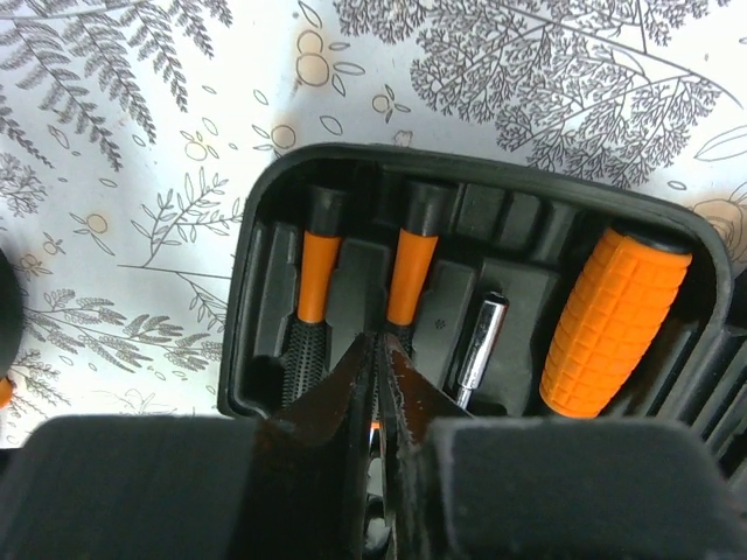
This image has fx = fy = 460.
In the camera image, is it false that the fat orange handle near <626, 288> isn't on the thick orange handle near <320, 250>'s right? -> Yes.
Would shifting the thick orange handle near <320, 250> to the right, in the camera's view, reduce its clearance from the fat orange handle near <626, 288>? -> Yes.
